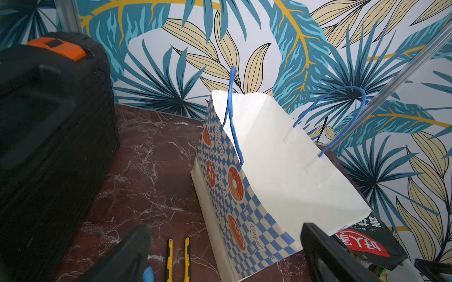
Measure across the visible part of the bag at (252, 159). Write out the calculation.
Physical span ≈ 27.6 cm
Opposite edges: (218, 90), (298, 250)
Apparent span = √((298 − 218)² + (250 − 90)²) = 179 px
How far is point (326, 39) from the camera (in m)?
0.572
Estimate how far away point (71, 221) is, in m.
0.285
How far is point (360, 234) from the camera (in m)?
0.392
